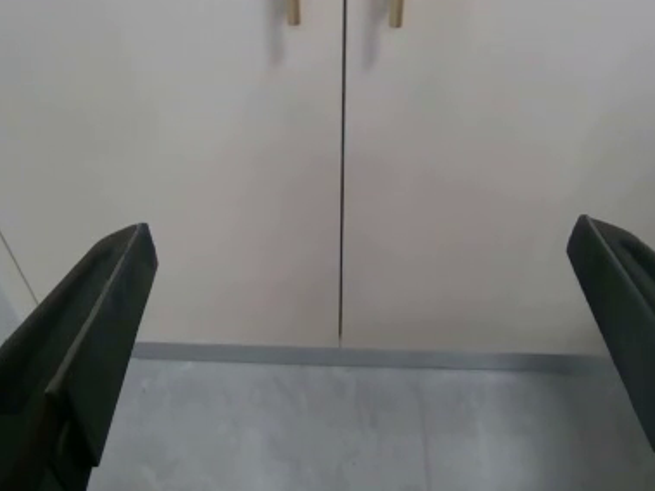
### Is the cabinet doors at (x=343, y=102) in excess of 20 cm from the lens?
Yep

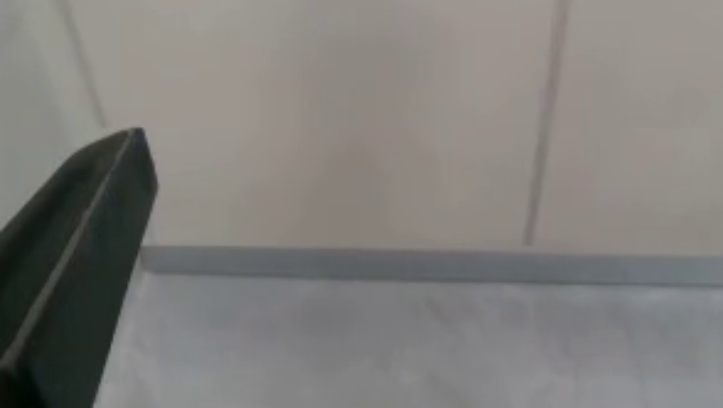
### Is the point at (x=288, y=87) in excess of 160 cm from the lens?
Nope

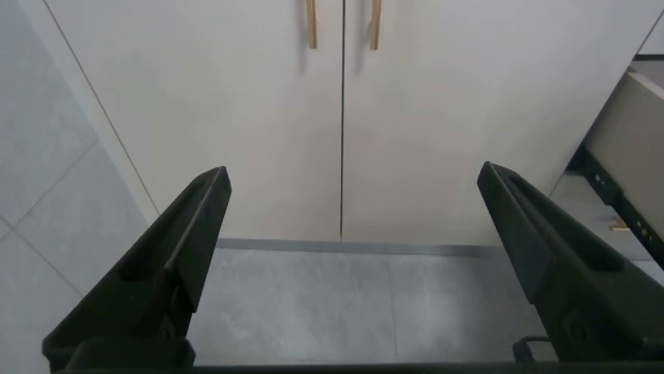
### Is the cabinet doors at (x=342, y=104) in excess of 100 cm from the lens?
Nope

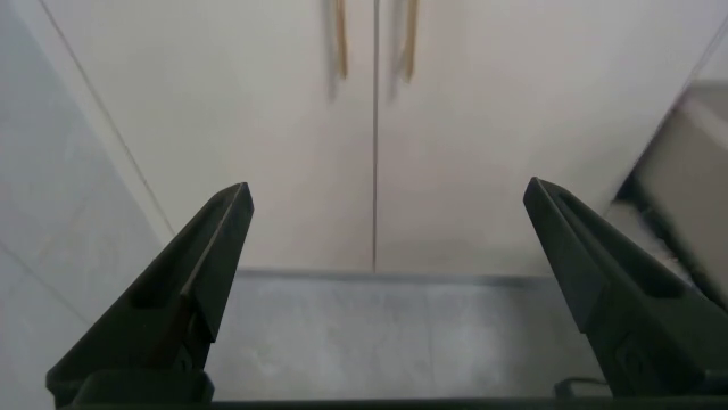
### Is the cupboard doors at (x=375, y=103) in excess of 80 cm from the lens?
Nope

